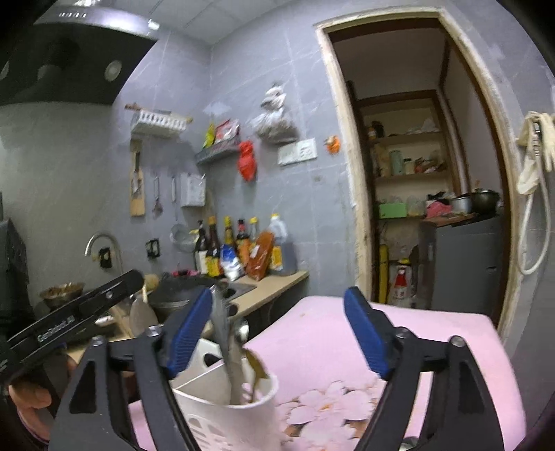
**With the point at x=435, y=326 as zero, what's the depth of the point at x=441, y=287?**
approx. 0.562 metres

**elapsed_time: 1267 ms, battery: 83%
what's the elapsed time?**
1267 ms

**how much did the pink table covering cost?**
can't tell from the photo

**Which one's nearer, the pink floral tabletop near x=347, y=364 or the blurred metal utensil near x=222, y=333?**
the blurred metal utensil

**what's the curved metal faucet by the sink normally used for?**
running water for washing

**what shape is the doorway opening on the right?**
a tall rectangle

